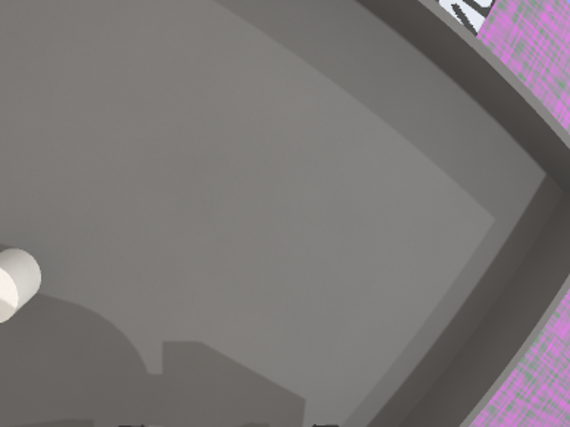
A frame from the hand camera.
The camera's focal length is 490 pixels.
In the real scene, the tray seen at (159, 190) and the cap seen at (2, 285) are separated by 5.0 cm, point to point.
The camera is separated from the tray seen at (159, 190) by 13.4 cm.
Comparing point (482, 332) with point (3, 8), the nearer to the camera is point (3, 8).
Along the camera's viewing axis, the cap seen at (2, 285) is 11.0 cm out.
